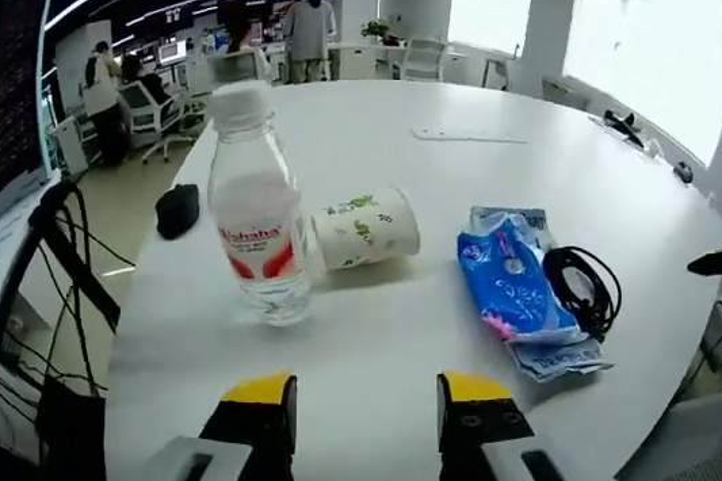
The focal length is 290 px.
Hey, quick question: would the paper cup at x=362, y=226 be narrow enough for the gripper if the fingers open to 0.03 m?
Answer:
No.
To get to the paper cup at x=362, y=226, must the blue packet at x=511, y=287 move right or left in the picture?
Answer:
Left.
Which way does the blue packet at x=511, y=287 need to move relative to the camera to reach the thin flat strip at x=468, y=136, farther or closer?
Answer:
Farther.
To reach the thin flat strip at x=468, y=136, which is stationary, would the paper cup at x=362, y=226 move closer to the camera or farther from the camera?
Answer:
Farther.
